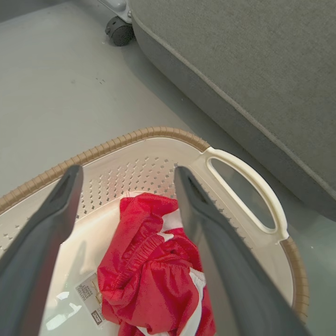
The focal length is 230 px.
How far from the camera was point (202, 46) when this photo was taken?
1.115ft

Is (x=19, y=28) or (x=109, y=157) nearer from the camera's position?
(x=109, y=157)

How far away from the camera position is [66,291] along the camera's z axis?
0.276m

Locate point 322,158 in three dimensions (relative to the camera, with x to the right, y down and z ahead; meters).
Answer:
(0.189, -0.012, 0.320)

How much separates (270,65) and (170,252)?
10.02 inches

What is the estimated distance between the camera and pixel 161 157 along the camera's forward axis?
0.282 m

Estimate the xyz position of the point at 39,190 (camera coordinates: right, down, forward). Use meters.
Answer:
(-0.119, 0.022, 0.197)

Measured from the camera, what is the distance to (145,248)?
268 millimetres

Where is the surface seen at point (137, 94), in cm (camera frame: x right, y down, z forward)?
(-6.2, -15.4, 46.9)

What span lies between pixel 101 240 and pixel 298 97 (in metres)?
0.310

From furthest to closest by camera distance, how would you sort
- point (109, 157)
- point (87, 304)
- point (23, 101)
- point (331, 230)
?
point (331, 230) → point (23, 101) → point (87, 304) → point (109, 157)

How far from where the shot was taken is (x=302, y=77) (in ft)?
0.945

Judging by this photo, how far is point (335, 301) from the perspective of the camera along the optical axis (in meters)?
0.400

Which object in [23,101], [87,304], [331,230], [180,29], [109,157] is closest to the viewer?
[109,157]

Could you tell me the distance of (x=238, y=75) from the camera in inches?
12.98

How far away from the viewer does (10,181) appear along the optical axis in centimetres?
32.1

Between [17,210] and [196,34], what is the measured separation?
12.92 inches

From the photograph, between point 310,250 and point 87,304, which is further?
point 310,250

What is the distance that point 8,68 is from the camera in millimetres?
418

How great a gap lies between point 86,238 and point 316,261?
38.1 cm

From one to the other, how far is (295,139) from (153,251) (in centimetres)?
23.2

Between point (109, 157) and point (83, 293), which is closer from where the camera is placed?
point (109, 157)

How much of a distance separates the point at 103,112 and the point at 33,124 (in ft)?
0.444
